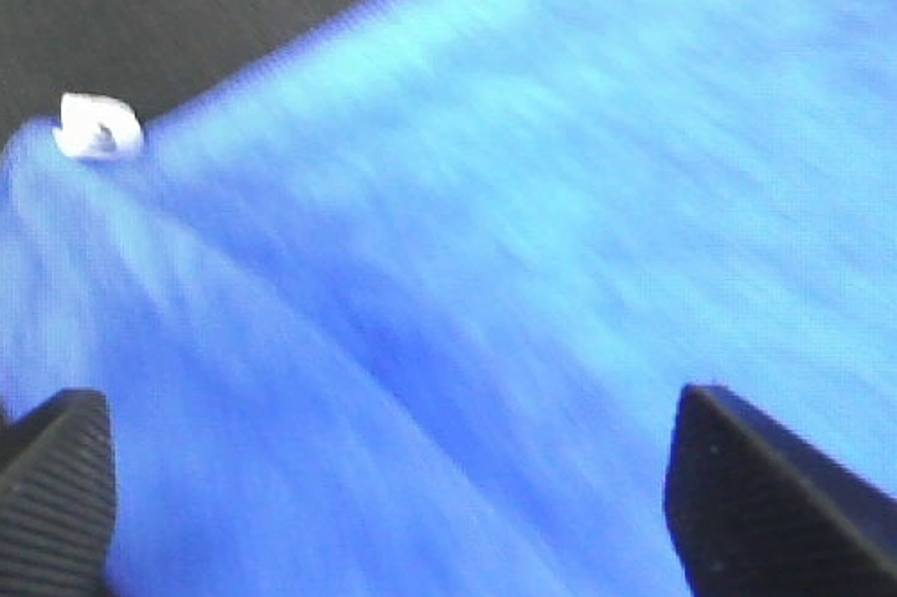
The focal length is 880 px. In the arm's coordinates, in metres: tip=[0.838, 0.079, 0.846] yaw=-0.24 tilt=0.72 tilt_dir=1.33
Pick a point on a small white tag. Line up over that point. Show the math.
Small white tag: pixel (97, 124)
Spot straight below the gripper: (381, 496)
Offset right in the image ≈ -0.078 m
Offset up in the image ≈ 0.095 m
Image right, in the arm's axes = (cos(yaw), sin(yaw)) = (cos(-0.24), sin(-0.24)) = (0.971, -0.238)
Image up, in the arm's axes = (-sin(yaw), cos(yaw)) = (0.238, 0.971)
Move = offset right · image right + offset up · image up = -0.078 · (0.971, -0.238) + 0.095 · (0.238, 0.971) = (-0.053, 0.111) m
Target = tip + move = (0.838, 0.079) + (-0.053, 0.111) = (0.785, 0.190) m
Distance to move = √((-0.053)² + 0.111²) = 0.123 m
Already lined up (within 0.02 m)? 0.123 ≥ 0.02, so no
